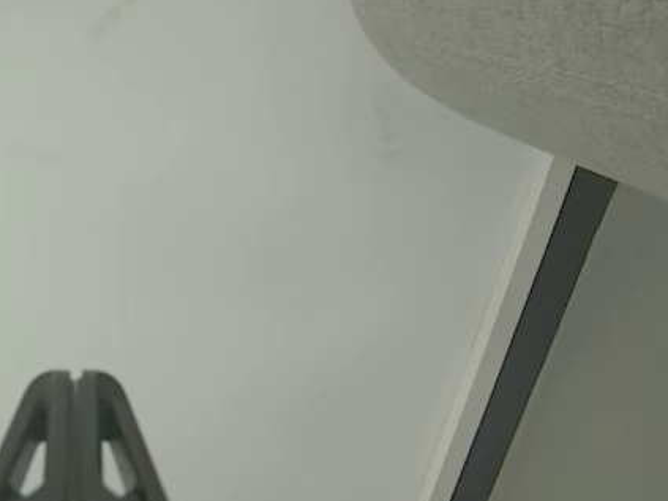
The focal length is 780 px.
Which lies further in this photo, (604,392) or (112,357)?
(604,392)

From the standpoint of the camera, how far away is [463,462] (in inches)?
30.99

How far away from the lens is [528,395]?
77.9cm

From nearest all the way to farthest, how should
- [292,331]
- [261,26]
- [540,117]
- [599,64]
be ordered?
[599,64] → [540,117] → [261,26] → [292,331]

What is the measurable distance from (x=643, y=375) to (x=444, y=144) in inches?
9.76

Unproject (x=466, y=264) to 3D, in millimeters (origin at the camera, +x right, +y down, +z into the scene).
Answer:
(107, 14, 719)

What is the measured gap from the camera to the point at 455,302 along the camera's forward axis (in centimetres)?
72.7

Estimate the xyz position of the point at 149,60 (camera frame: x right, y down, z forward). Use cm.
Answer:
(-13.3, -14.1, 57.0)

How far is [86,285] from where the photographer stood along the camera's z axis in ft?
1.99

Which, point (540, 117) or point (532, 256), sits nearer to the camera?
point (540, 117)

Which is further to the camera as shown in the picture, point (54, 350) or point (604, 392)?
point (604, 392)

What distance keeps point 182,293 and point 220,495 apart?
21.4 cm

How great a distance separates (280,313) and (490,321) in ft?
0.62

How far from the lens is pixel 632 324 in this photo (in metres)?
0.73

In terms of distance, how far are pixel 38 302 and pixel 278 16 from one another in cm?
28.5

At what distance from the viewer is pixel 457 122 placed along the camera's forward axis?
0.67m

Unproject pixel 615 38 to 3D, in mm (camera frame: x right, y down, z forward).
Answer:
(78, -60, 265)

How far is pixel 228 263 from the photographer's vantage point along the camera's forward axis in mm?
642

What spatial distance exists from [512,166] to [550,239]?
0.07 metres

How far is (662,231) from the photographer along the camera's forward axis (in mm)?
711

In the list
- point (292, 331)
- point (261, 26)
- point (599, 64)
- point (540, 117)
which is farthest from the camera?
point (292, 331)

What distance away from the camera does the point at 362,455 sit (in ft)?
2.47
